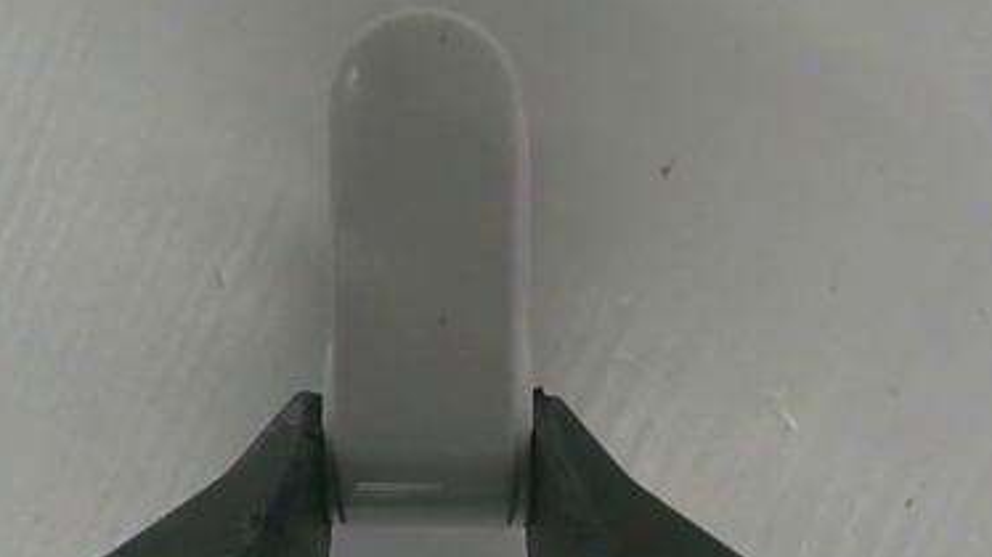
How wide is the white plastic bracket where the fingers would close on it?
It measures about 22 millimeters.
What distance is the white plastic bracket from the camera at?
Close to 120 millimeters.
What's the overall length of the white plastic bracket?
It measures roughly 60 millimeters.
